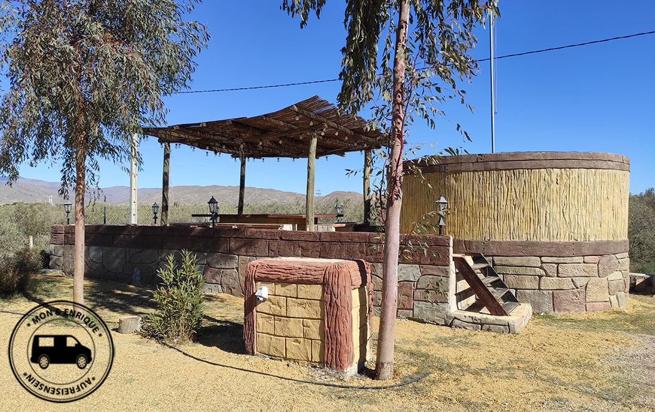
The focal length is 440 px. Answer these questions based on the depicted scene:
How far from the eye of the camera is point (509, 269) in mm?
8609

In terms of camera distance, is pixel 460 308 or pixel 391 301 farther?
pixel 460 308

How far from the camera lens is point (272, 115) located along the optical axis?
9.45 m

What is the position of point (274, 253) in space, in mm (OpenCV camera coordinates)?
(-1095, 967, 8969)

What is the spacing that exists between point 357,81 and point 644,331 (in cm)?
649

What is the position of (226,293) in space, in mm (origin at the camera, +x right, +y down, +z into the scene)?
(-2225, 1936, 9648)

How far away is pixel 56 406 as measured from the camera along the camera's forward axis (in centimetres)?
388

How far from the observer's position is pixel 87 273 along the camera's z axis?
11883 millimetres

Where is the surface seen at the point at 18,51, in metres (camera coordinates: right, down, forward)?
(-4.79, -2.39, 6.77)

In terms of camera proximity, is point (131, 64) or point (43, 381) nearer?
point (43, 381)

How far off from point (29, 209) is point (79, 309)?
19181 millimetres

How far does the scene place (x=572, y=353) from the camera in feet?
19.7

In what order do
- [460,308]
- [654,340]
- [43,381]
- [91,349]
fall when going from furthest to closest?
1. [460,308]
2. [654,340]
3. [91,349]
4. [43,381]

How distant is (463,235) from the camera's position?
29.7 ft

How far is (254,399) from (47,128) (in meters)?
6.29

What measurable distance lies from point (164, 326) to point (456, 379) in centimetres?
401

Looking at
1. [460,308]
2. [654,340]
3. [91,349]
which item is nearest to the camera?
[91,349]

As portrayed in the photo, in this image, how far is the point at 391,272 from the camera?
4.84 meters

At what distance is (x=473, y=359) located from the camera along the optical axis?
5.61 metres

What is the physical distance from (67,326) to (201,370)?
2.97 metres

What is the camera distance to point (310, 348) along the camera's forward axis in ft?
16.6

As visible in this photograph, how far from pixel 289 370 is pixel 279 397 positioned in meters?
0.73
